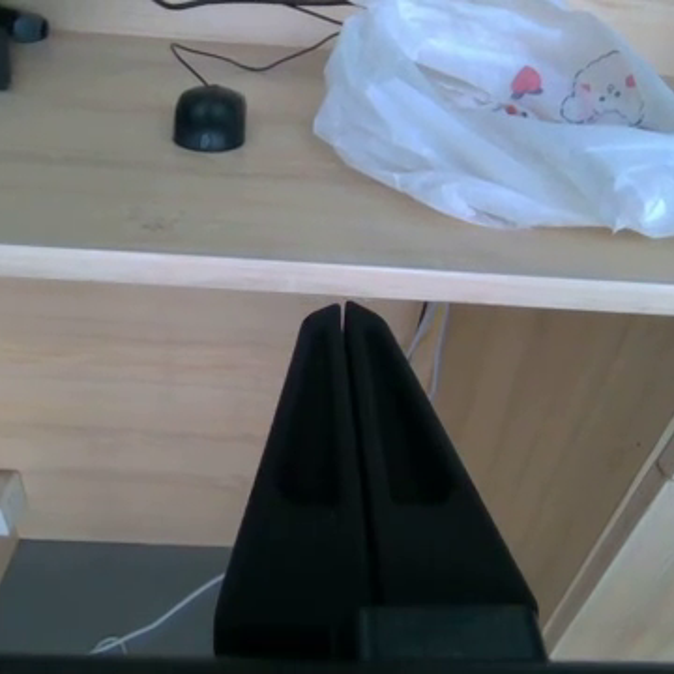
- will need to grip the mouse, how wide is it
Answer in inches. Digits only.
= 2.0
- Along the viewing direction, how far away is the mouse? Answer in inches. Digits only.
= 16.5
